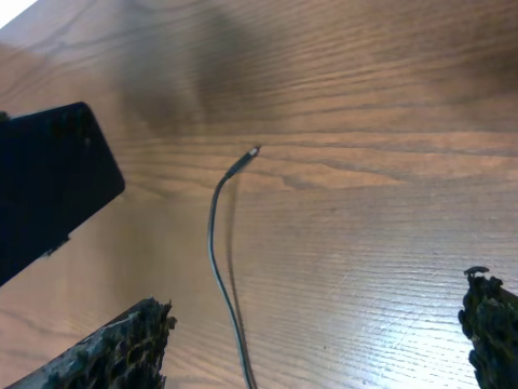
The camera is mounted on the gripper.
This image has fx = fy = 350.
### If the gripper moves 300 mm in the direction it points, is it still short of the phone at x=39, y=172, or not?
no

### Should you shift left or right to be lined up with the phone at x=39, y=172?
left

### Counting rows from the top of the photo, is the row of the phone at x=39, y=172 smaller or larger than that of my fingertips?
smaller

